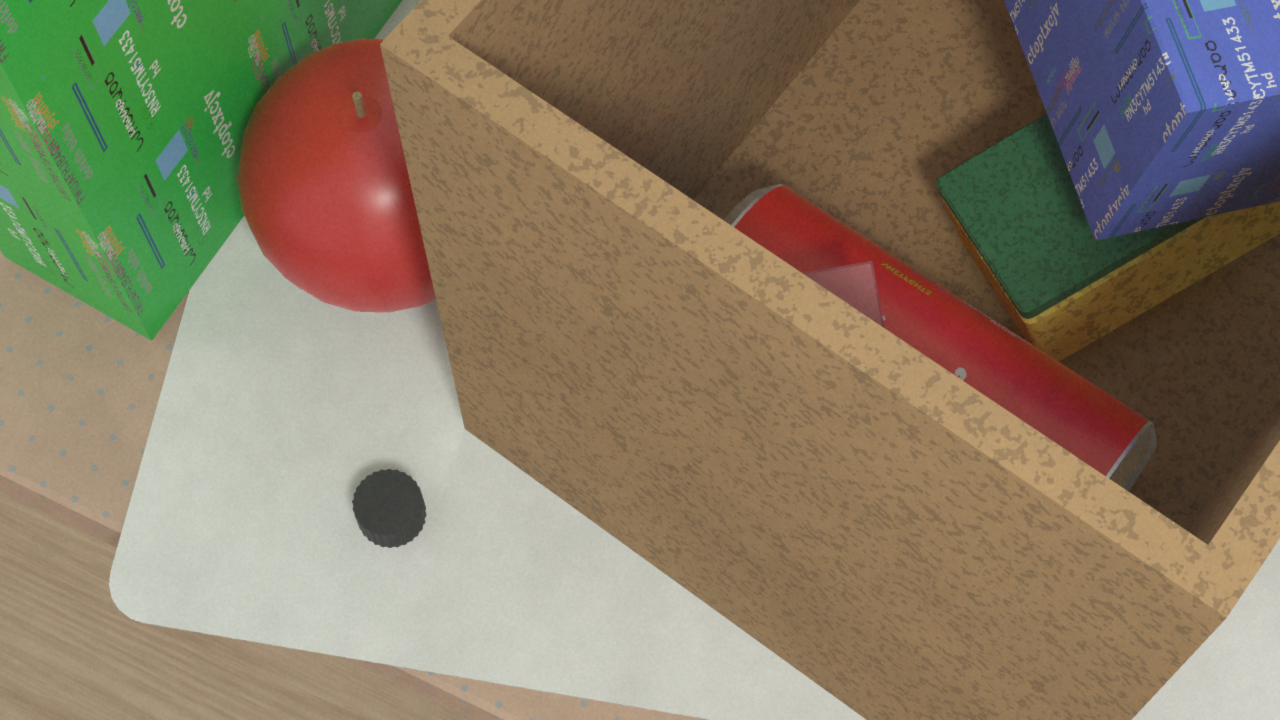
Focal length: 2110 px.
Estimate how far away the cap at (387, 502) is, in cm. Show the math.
True span ≈ 2.2 cm
Edges: (377, 472), (401, 544)
Apparent span = √((401 − 377)² + (544 − 472)²) = 76 px
Distance = focal length × true span ÷ apparent span = 2110 × 2.2 ÷ 76 = 61.1 cm
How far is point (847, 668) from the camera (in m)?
0.57
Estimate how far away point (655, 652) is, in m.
0.61
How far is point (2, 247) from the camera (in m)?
0.64
